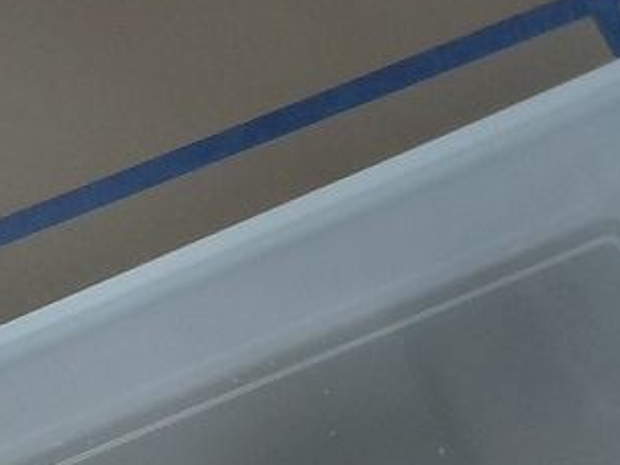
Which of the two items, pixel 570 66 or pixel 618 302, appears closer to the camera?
pixel 618 302

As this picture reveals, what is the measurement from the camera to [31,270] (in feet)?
1.058

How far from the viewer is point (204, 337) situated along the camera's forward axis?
27.4 cm

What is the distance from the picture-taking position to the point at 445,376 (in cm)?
30.4

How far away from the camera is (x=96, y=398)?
28.4cm

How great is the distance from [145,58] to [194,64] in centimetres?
1.9

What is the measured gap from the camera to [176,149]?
1.091 feet

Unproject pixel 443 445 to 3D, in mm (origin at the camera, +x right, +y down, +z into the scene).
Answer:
(40, 65, 298)

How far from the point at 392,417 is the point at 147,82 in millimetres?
146

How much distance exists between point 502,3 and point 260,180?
0.104 meters

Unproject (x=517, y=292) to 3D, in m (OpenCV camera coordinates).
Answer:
(0.064, 0.019, 0.310)

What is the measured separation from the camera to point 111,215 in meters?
0.327

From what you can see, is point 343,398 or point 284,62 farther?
point 284,62

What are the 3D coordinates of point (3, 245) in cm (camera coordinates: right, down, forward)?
(-10.8, 0.5, 32.6)

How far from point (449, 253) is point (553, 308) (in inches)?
1.62

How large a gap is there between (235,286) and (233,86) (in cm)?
11.9

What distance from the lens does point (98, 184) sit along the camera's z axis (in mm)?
330

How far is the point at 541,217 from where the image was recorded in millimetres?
296

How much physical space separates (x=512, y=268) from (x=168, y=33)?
0.147m

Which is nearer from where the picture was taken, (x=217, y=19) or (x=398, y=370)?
(x=398, y=370)

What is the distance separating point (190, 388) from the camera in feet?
1.003
